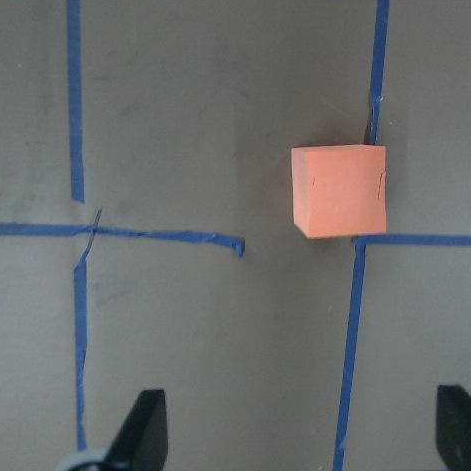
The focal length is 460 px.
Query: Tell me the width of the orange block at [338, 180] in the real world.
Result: 7.1 centimetres
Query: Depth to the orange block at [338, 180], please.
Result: 32.9 centimetres
